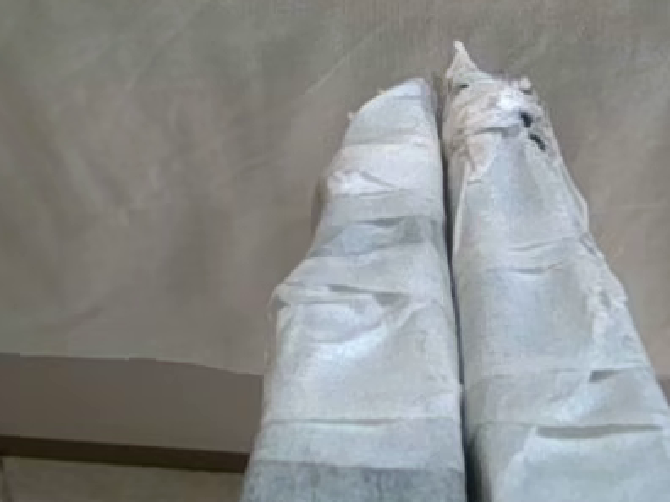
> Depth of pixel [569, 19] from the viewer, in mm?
Its depth is about 392 mm.
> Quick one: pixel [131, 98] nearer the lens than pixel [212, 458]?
Yes
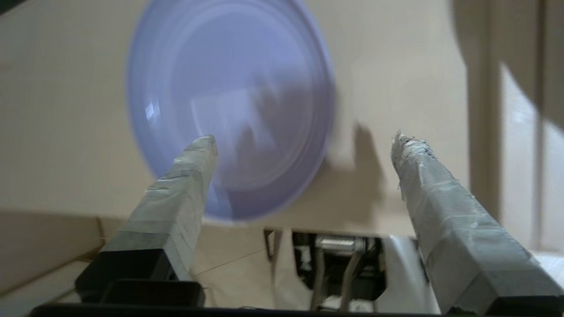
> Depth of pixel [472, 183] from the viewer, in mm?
Its depth is about 175 mm.
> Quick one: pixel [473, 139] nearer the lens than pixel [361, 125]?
Yes
